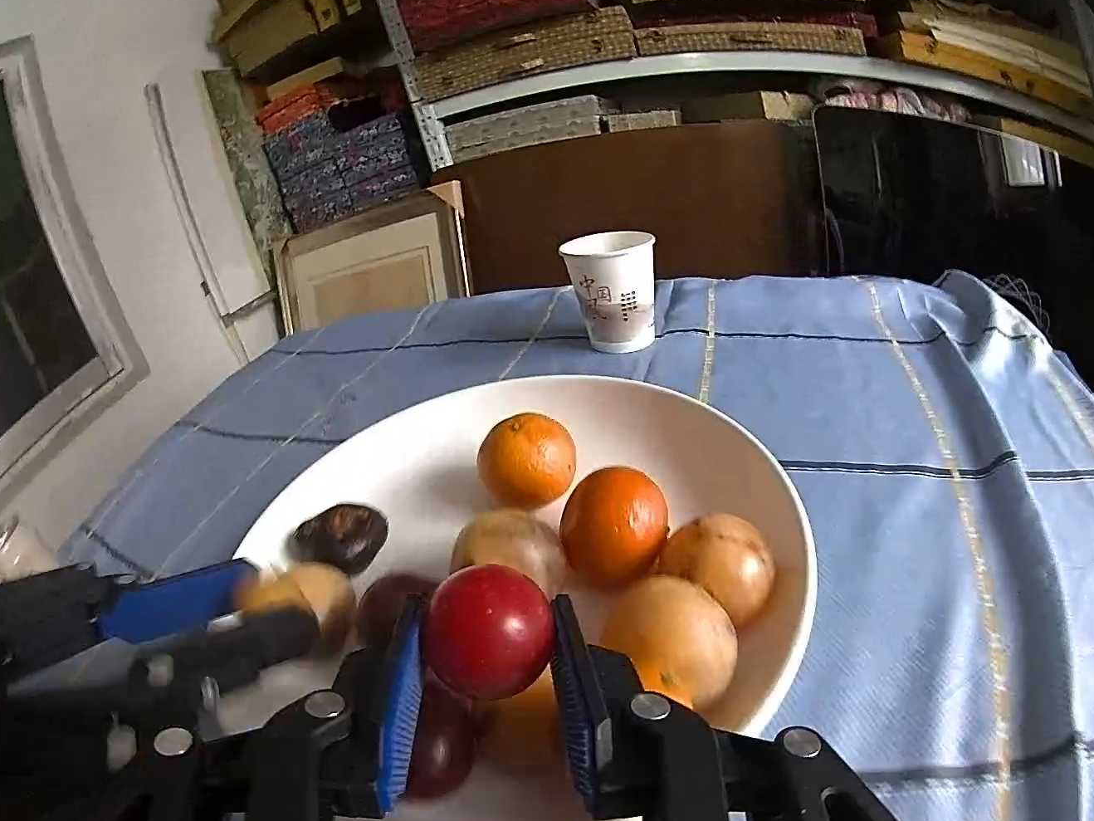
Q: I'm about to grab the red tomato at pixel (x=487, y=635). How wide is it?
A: 2.8 centimetres
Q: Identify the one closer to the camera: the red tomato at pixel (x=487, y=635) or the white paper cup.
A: The red tomato
